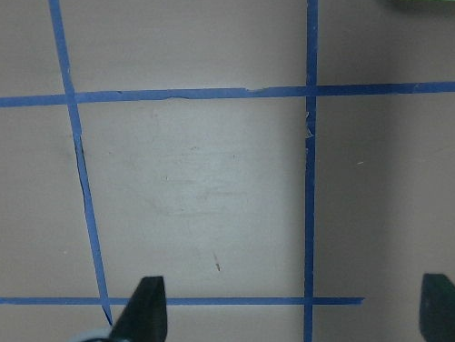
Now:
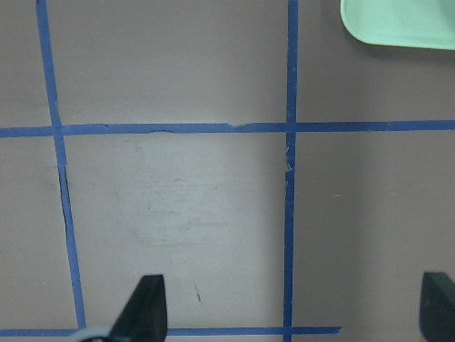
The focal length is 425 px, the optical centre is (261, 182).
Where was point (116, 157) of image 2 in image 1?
[131, 125]
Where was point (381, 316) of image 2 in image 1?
[406, 287]
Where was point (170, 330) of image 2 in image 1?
[191, 300]
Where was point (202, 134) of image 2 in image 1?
[218, 99]
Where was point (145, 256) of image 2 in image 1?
[164, 225]
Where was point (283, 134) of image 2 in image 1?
[303, 98]
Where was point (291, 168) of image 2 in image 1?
[311, 135]
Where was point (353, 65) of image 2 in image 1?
[378, 21]
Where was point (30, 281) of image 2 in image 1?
[51, 251]
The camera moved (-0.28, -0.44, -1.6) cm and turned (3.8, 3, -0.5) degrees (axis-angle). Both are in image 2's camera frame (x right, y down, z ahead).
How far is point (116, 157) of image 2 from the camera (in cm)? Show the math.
In image 1: (131, 125)
Lens distortion: small
Corrected for the turn = (131, 125) rotated by (-3.8, -3, 0.5) degrees = (108, 152)
Parallax in x = 108 − 116 = -8 px, too small to triangulate
Depth ≈ 44.1 cm
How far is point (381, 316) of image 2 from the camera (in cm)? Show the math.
In image 1: (406, 287)
Lens distortion: small
Corrected for the turn = (406, 287) rotated by (-3.8, -3, 0.5) degrees = (383, 317)
Parallax in x = 383 − 381 = 2 px, too small to triangulate
Depth ≈ 49.2 cm
